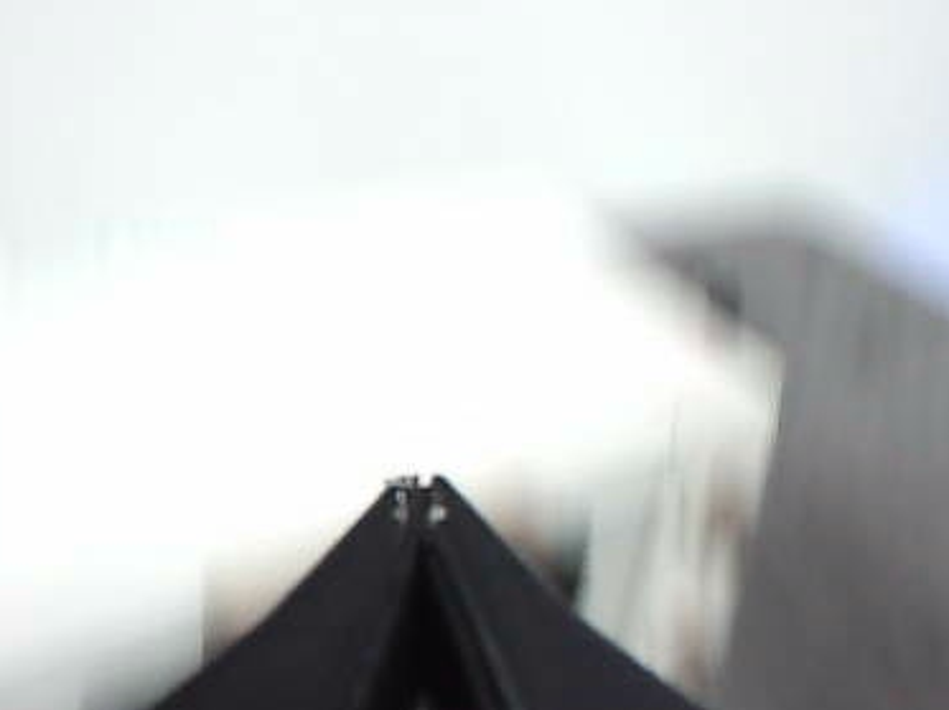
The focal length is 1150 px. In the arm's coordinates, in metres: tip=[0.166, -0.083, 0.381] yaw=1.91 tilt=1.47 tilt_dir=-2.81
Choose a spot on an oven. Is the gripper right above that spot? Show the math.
Oven: at (326, 436)
Where the gripper would land: below the picture
Gap right in the picture ≈ -0.018 m
Gap up in the picture ≈ 0.265 m
Picture right, in the arm's axes = (cos(yaw), sin(yaw)) = (cos(1.91), sin(1.91)) = (-0.333, 0.943)
Picture up, in the arm's axes = (-sin(yaw), cos(yaw)) = (-0.943, -0.333)
Move = gap right · picture right + gap up · picture up = -0.018 · (-0.333, 0.943) + 0.265 · (-0.943, -0.333) = (-0.244, -0.105) m
Goal = tip + move = (0.166, -0.083) + (-0.244, -0.105) = (-0.078, -0.188) m
Length of the move = √((-0.244)² + (-0.105)²) = 0.266 m
Lined up (within 0.02 m)? 0.266 ≥ 0.02, so no
